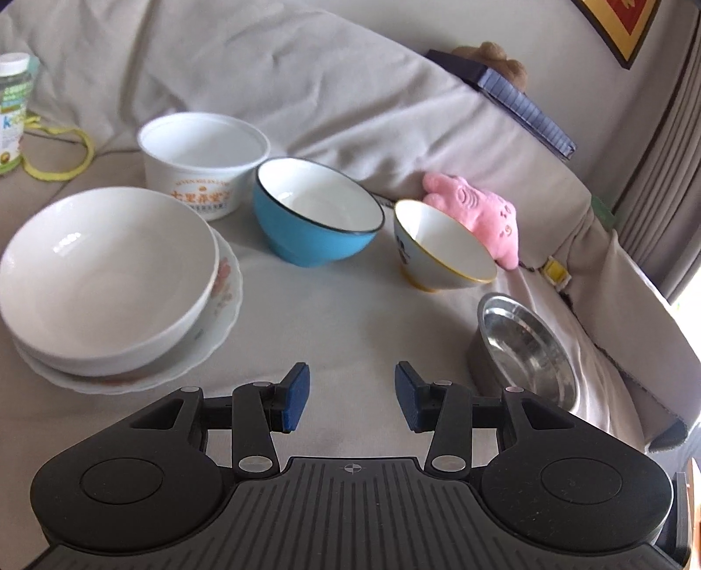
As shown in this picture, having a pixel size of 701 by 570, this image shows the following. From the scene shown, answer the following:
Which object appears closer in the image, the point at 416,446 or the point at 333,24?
the point at 416,446

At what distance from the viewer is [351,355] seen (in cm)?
28.1

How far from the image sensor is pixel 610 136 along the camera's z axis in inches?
33.98

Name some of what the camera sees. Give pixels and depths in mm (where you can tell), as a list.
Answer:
- pink plush toy (478,211): 559 mm
- small gold-rimmed bowl (443,250)
- white printed tub (202,162)
- flowered plate (224,298): 222 mm
- dark blue book (517,97): 501 mm
- steel bowl (526,347): 379 mm

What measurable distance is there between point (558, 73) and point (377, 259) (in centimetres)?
91.5

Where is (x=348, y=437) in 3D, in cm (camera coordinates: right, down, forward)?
(-0.2, 10.9, 22.5)

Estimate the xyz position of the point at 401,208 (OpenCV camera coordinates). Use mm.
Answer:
(63, -102, 402)

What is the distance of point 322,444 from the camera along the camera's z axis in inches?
8.33

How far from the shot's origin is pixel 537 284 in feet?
2.18

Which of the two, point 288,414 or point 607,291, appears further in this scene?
point 607,291

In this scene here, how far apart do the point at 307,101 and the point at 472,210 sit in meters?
0.34

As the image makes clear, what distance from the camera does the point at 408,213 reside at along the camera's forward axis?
417 mm

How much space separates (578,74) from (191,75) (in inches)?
43.02

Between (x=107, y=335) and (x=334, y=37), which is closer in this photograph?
(x=107, y=335)

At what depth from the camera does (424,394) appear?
0.10 meters

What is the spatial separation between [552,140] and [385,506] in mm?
792

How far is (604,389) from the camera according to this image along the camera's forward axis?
1.553 ft

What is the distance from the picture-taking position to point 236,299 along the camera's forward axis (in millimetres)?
221
